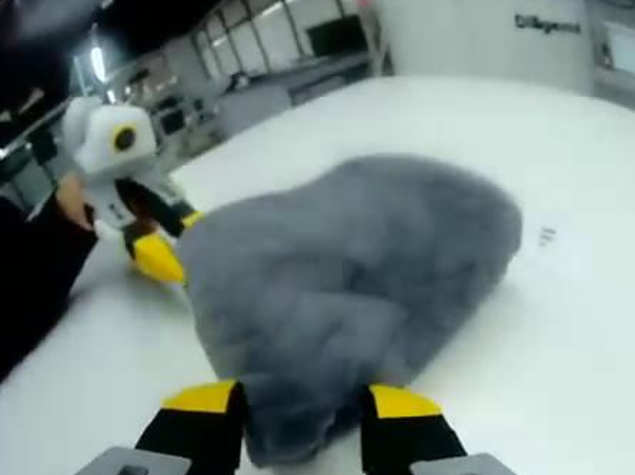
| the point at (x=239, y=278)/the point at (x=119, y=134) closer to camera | the point at (x=239, y=278) |
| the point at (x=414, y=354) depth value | 13.0 cm |
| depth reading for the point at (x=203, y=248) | 16.3 cm |
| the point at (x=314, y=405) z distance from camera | 9.8 cm |
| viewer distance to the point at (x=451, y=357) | 15.1 cm |
